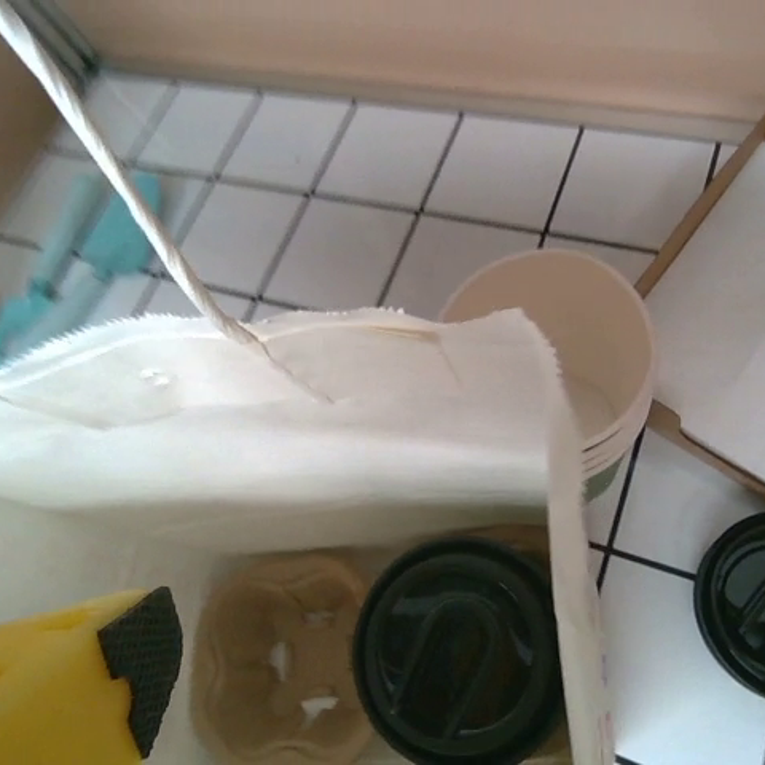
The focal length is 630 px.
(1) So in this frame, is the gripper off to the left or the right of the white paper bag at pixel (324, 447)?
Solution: right
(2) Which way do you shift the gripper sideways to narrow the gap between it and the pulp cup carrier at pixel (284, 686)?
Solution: left
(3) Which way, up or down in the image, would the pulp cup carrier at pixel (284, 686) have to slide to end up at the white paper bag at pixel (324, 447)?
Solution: up
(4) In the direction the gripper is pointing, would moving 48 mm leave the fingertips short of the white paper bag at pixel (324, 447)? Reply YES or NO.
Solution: YES.
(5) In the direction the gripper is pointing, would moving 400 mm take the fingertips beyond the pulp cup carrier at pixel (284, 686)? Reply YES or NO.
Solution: YES.
